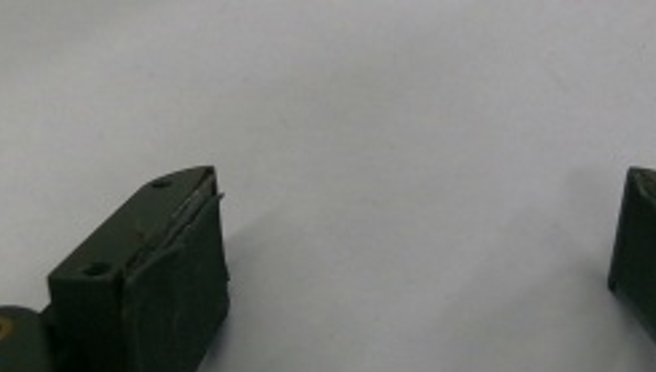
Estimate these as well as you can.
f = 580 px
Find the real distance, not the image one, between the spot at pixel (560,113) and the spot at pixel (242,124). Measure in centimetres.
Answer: 6.8 centimetres
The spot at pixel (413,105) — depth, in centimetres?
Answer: 12.4 centimetres
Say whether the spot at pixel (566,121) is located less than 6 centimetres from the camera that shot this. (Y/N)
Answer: N
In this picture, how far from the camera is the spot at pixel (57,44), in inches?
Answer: 5.5 inches
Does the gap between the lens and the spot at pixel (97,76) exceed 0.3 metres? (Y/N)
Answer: N
